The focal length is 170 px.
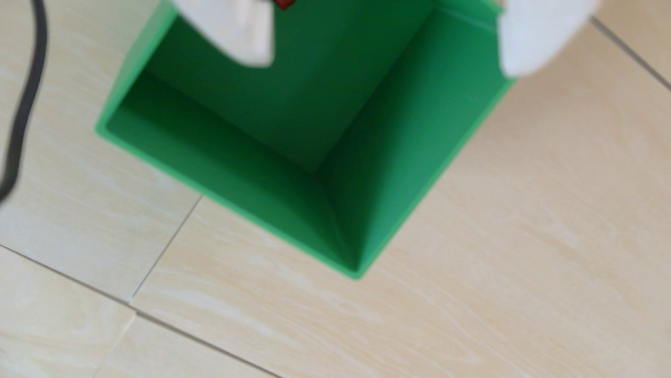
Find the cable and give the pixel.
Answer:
(26, 94)

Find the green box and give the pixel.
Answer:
(411,171)

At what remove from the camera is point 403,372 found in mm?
313

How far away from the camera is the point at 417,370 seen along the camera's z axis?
31.5 centimetres

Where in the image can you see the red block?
[284,2]
